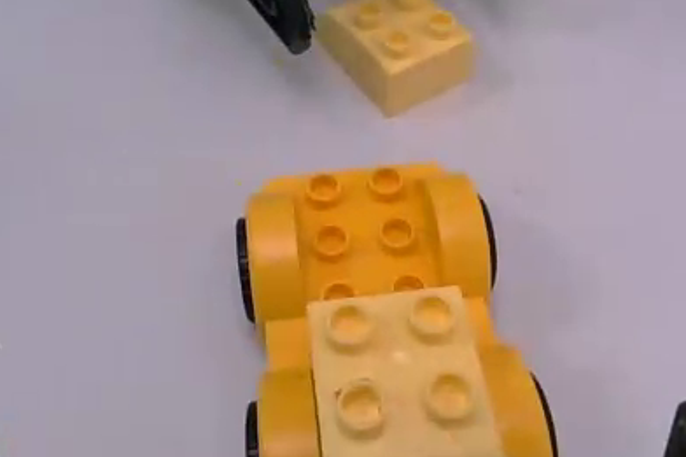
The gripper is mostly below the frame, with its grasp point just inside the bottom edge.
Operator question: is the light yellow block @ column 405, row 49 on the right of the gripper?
Yes

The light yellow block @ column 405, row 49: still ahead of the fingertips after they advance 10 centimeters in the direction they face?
Yes

